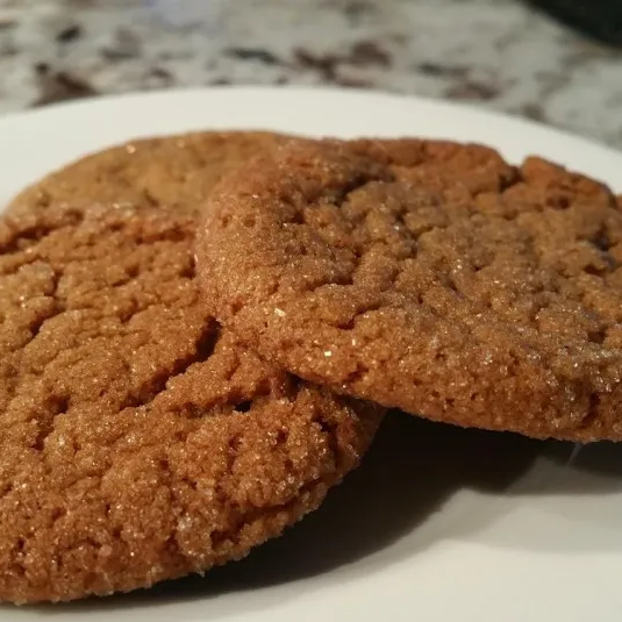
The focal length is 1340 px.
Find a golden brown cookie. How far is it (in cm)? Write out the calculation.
Position in the image: (149, 171)
Edge pixels: (12, 201), (284, 138)
Apparent size = √((284 - 12)² + (201 - 138)²) = 279 px
Real size ≈ 5.3 cm
Depth = focal length × real size / apparent size = 1340 × 5.3 / 279 = 25.5 cm
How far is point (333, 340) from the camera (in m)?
0.203
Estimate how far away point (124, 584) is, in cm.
19.7
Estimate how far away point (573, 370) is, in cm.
20.4
